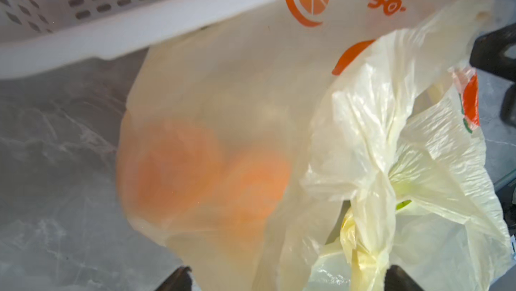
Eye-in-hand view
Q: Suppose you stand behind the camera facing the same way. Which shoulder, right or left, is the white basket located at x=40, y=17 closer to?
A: left
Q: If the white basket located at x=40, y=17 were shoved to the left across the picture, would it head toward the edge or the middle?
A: the edge
